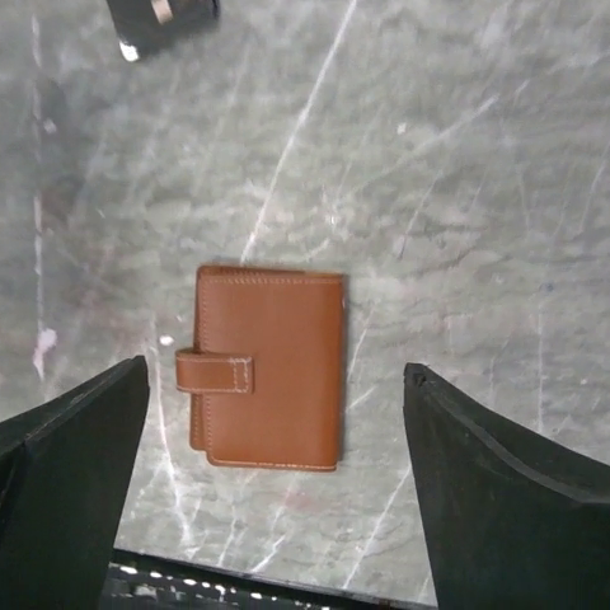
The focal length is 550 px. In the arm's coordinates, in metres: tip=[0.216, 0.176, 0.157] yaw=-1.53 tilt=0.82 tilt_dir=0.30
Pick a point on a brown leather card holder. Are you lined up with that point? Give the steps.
Brown leather card holder: at (258, 371)
Going straight down, the gripper lands at: (359, 315)
Gap right in the picture ≈ -0.051 m
Gap up in the picture ≈ -0.030 m
Picture right, in the arm's axes = (cos(yaw), sin(yaw)) = (cos(-1.53), sin(-1.53)) = (0.041, -0.999)
Picture up, in the arm's axes = (-sin(yaw), cos(yaw)) = (0.999, 0.041)
Move = gap right × picture right + gap up × picture up = -0.051 × (0.041, -0.999) + (-0.030) × (0.999, 0.041) = (-0.032, 0.050) m
New position = tip + move = (0.216, 0.176) + (-0.032, 0.050) = (0.184, 0.226) m
Length of the move = √((-0.032)² + 0.050²) = 0.059 m
Lined up (within 0.02 m)? 0.059 ≥ 0.02, so no
